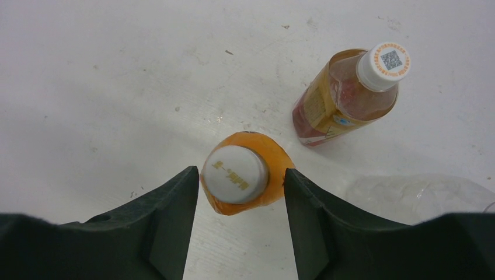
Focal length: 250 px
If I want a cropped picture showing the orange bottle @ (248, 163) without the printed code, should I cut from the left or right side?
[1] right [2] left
1
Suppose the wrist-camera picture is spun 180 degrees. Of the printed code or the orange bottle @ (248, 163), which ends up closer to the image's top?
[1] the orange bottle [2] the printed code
1
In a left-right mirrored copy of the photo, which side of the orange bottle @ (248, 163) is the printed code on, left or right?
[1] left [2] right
1
